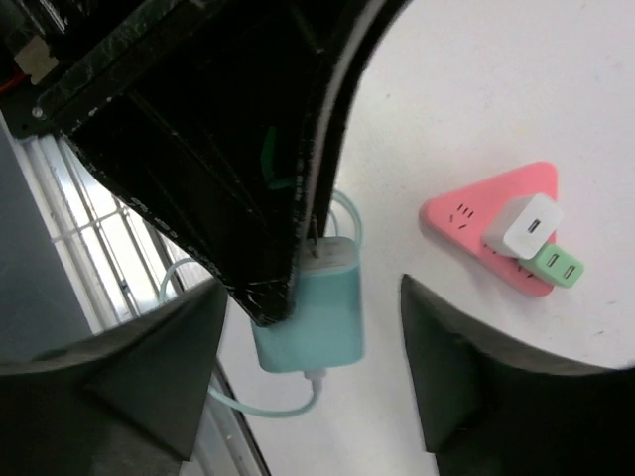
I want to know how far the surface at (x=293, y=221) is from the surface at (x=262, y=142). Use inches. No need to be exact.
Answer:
Approx. 1 inch
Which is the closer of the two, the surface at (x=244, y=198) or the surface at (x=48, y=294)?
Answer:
The surface at (x=244, y=198)
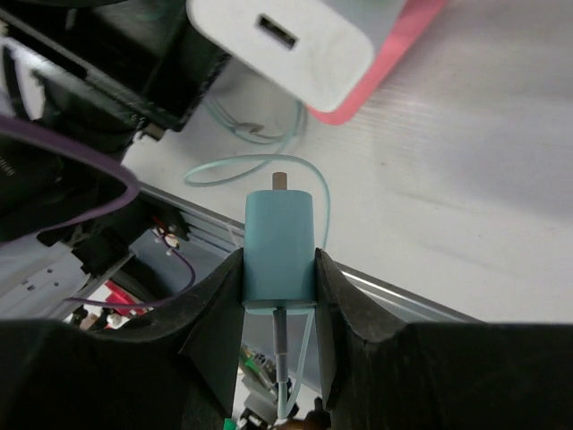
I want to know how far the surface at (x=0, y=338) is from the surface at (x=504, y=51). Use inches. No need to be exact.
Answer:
Approx. 7 inches
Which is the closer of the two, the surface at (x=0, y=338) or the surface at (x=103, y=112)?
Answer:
The surface at (x=0, y=338)
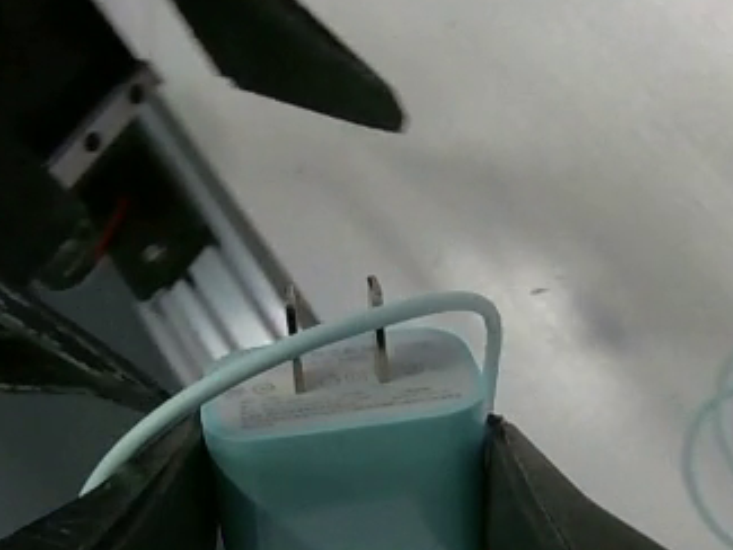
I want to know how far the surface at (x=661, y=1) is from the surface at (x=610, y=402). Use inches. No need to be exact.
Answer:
Approx. 7 inches
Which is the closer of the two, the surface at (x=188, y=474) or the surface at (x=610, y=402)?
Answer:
The surface at (x=188, y=474)
